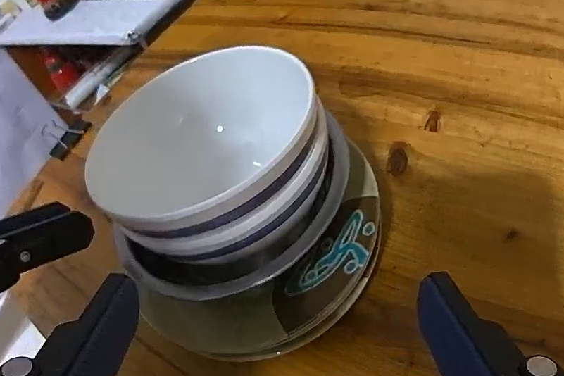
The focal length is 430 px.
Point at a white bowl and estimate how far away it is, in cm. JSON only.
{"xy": [211, 130], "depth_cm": 22.9}
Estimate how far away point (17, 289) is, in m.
0.307
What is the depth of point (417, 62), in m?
0.312
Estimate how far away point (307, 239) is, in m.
0.174
